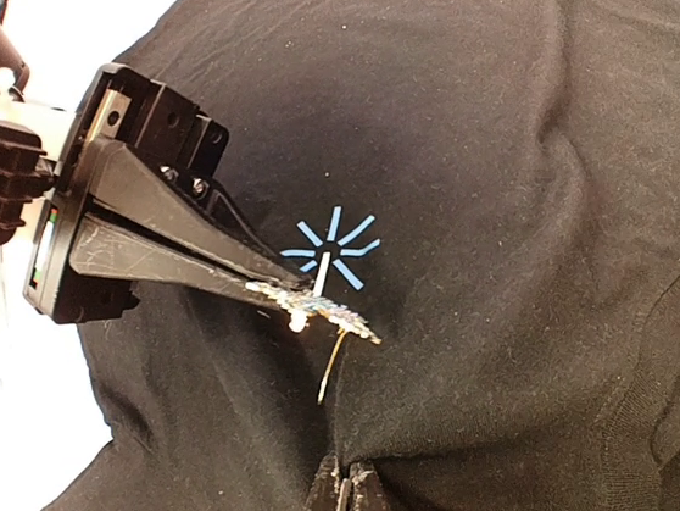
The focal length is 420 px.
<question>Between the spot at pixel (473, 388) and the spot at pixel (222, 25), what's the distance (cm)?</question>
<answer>About 40.7 cm</answer>
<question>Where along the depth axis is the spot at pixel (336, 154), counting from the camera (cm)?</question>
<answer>About 22.1 cm</answer>
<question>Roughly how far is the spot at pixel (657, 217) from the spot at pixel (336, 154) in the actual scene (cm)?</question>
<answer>About 16.3 cm</answer>
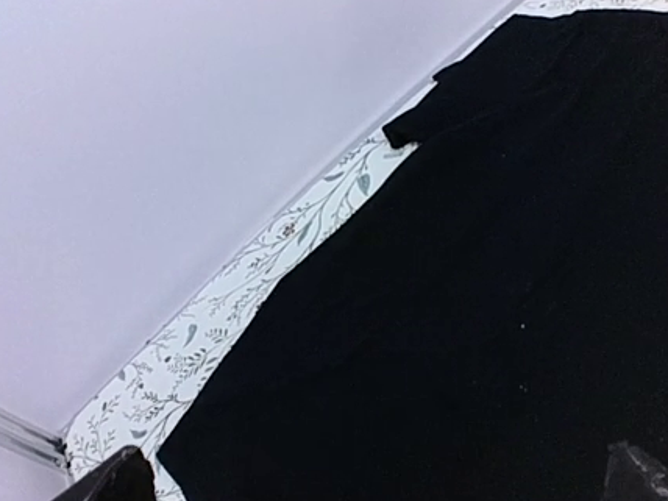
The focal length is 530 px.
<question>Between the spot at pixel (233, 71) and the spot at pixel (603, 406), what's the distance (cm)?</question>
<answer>About 43.5 cm</answer>
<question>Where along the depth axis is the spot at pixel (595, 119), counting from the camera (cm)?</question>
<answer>About 43.6 cm</answer>
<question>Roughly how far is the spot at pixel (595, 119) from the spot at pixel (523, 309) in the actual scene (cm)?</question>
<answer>About 20.1 cm</answer>
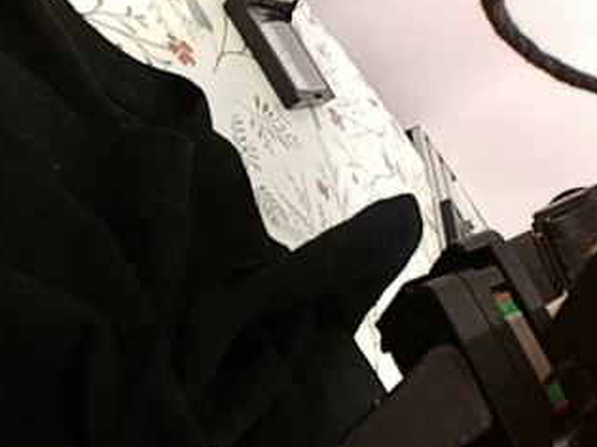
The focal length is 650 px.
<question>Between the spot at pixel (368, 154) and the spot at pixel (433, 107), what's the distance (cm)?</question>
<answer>About 23.0 cm</answer>
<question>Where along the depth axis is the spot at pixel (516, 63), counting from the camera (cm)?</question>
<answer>About 60.6 cm</answer>
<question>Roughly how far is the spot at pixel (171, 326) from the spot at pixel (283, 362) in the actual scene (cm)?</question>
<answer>About 4.8 cm</answer>
